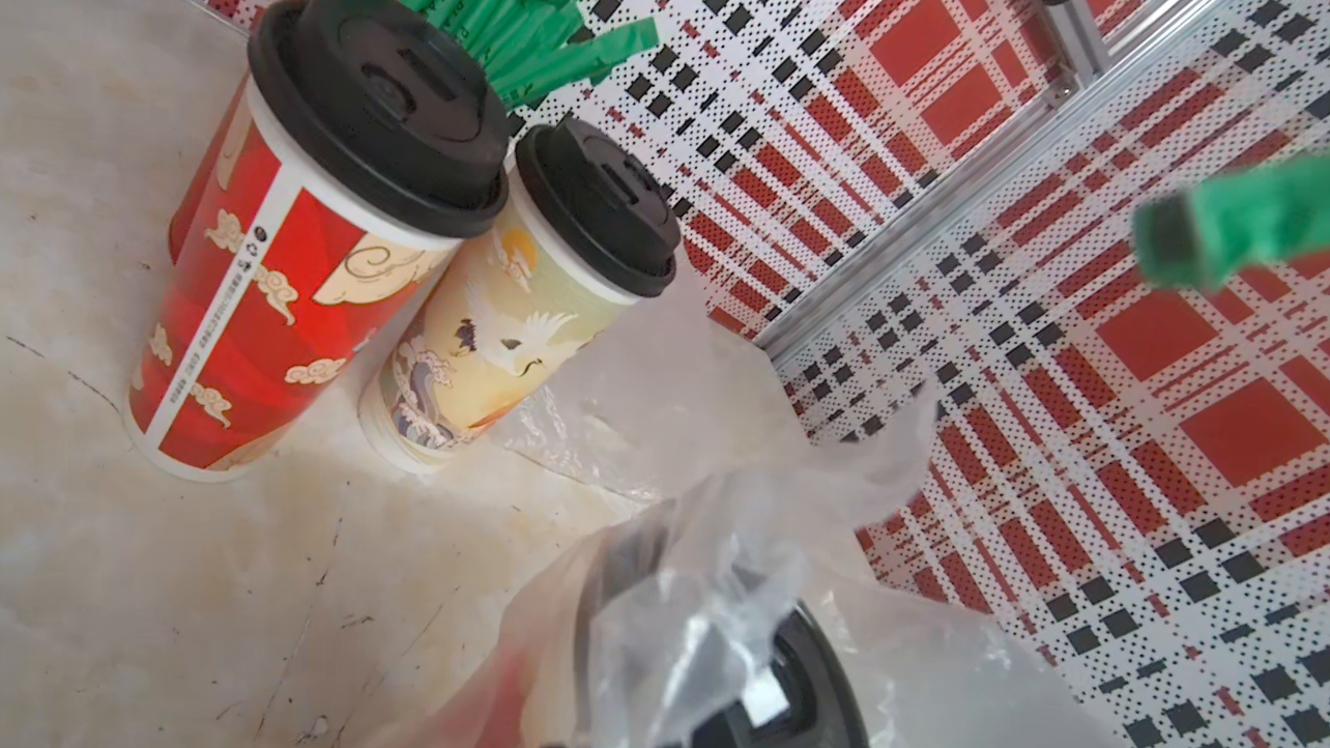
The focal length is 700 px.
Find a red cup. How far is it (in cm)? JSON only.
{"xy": [353, 162], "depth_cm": 19.3}
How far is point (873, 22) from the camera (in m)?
0.678
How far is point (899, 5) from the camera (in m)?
0.668
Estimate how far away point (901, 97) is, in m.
0.746
